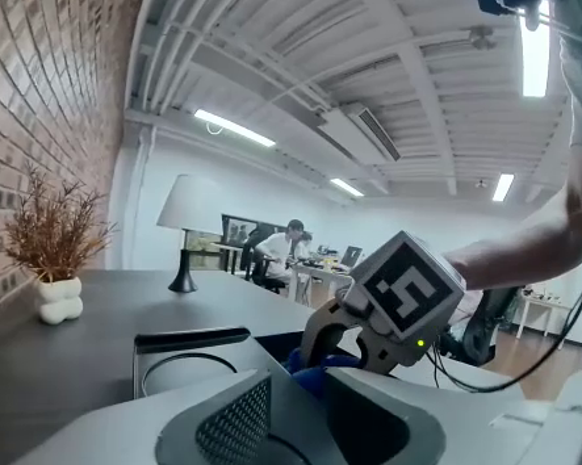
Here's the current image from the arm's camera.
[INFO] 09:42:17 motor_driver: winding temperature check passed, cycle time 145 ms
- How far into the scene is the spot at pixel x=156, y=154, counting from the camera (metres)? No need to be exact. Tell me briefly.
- Roughly 2.9 metres.
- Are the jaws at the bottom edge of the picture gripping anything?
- No, the jaws at the bottom edge are open with nothing held between them.
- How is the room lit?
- The room is brightly lit, with long light fixtures glowing on the ceiling.
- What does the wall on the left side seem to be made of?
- The wall on the left seems to be made of brick.
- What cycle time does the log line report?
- The log line reports a cycle time of 145 ms.
